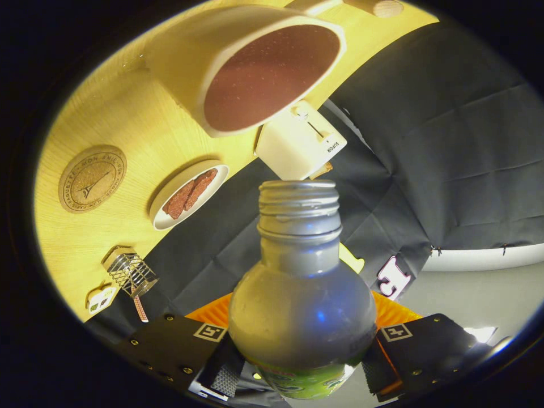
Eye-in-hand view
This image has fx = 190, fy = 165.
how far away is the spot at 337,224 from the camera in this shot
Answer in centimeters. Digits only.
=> 7.0
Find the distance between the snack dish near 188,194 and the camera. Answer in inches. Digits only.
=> 13.5
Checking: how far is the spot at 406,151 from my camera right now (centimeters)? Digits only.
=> 70.1
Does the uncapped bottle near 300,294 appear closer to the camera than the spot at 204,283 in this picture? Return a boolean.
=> true
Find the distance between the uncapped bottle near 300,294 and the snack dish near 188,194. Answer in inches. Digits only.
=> 13.3
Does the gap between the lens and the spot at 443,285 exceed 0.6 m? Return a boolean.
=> true
